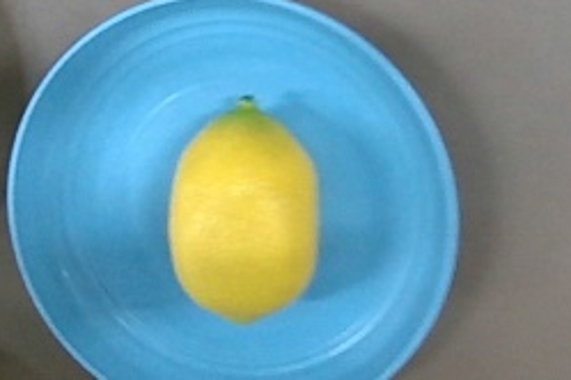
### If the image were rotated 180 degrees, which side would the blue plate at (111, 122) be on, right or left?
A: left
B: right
B

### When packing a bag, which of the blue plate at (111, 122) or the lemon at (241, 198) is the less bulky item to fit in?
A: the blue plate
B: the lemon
B

